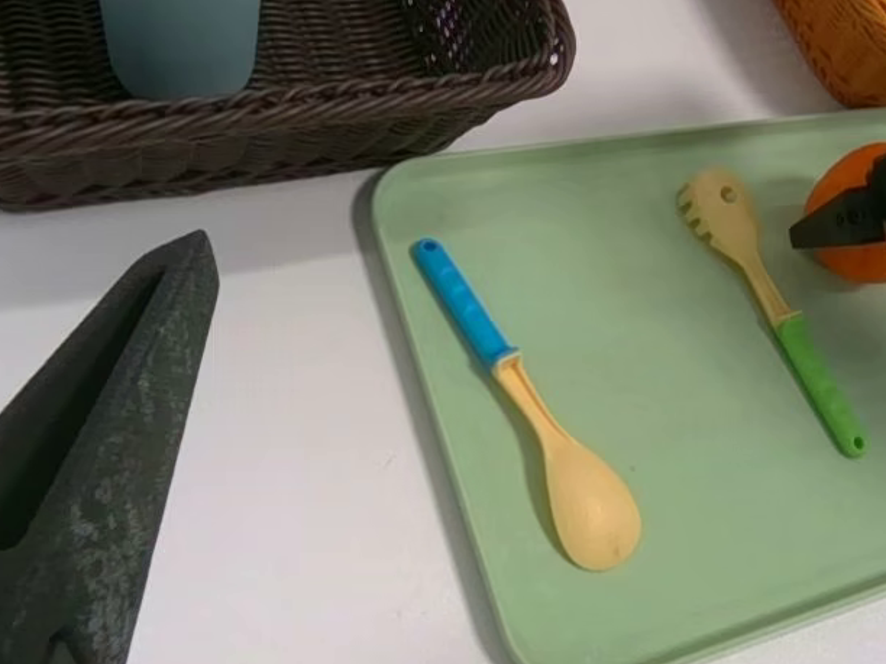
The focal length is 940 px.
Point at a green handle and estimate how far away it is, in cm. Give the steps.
Location: (808, 363)
Opposite edges: (785, 319), (858, 456)
Size in the image = sqrt((858 - 785)^2 + (456 - 319)^2) = 155 px
Physical size: about 7.7 cm
Distance from the camera = focal length * physical size / size in the image = 940 * 7.7 / 155 = 46.7 cm
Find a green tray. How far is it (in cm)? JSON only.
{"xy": [795, 530], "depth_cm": 44.1}
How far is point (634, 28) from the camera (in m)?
0.601
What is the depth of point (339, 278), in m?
0.453
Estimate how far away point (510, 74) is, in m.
0.409
